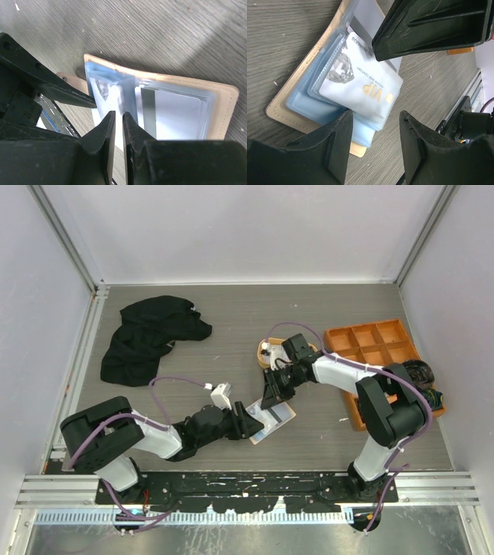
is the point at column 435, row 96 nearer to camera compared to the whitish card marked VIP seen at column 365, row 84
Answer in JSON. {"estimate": false}
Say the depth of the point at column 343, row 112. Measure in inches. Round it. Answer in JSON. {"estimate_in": 5}
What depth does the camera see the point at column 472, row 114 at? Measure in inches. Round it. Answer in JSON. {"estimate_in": 14}
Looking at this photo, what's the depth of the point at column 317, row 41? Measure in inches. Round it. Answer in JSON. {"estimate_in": 6}
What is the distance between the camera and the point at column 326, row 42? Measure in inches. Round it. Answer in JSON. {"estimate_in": 5}
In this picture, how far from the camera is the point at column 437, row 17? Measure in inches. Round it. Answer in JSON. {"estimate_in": 4}
